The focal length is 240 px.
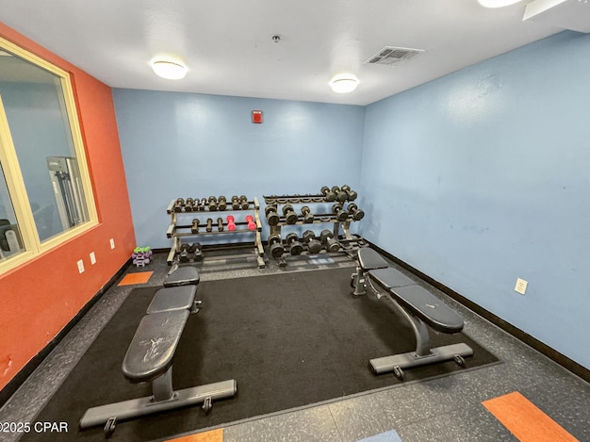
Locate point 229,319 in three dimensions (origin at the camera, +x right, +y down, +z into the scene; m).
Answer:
(-0.61, 0.91, 2.25)

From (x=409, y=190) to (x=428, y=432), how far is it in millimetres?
2558

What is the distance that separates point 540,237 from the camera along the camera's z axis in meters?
1.87

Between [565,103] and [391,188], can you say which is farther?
[391,188]

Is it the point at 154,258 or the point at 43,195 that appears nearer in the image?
the point at 43,195

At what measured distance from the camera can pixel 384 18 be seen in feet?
5.02

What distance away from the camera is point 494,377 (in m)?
1.67

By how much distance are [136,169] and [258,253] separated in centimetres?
205

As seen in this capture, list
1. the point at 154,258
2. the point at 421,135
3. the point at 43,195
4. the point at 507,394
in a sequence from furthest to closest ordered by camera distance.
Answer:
the point at 154,258, the point at 421,135, the point at 43,195, the point at 507,394

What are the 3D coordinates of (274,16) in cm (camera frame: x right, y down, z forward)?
(-13, -128, 151)

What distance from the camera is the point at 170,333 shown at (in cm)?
140

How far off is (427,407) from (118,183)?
385cm

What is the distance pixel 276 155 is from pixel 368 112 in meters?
1.67

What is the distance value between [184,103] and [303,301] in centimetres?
301

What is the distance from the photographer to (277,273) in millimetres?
3151

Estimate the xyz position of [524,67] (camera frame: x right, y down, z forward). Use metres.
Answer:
(1.79, -1.20, 1.91)

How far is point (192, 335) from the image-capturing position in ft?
6.69

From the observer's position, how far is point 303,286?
9.34ft

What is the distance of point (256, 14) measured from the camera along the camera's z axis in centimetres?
149

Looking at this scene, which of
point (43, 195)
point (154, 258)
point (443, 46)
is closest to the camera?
point (443, 46)

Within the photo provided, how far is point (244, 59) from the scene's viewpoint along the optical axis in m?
2.16

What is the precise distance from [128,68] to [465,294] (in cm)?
406
